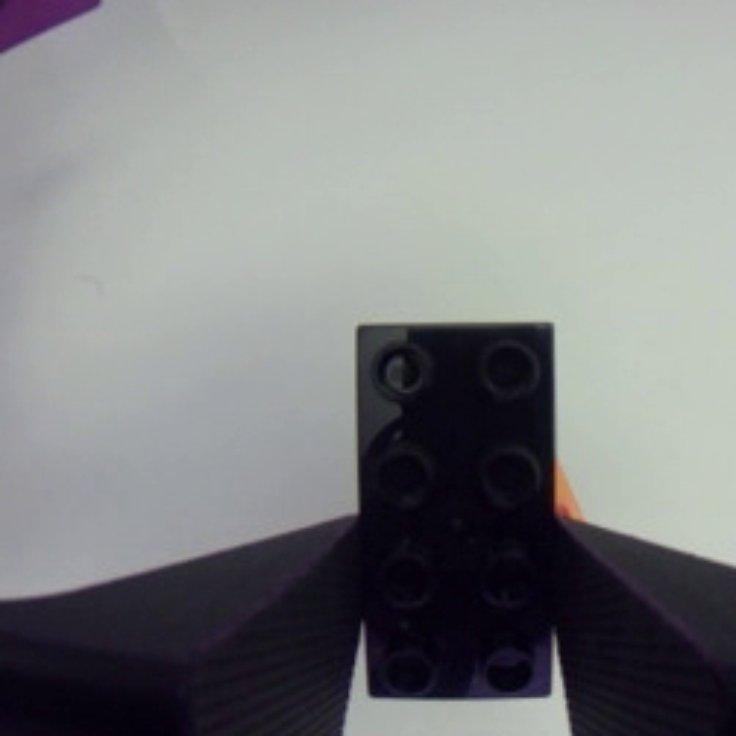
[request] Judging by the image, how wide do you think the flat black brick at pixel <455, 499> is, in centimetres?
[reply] 3 centimetres
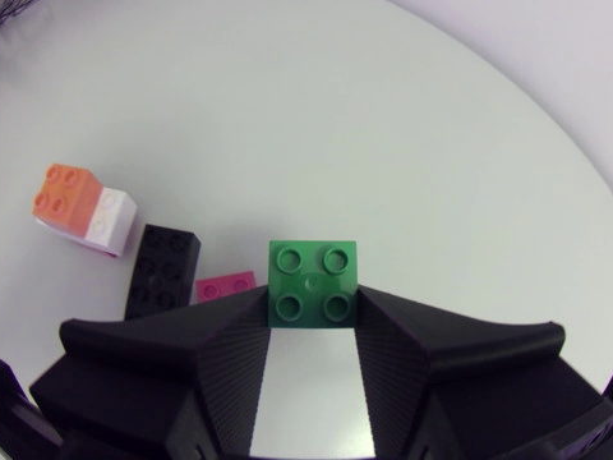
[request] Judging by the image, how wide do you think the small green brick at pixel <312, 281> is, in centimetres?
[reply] 3 centimetres
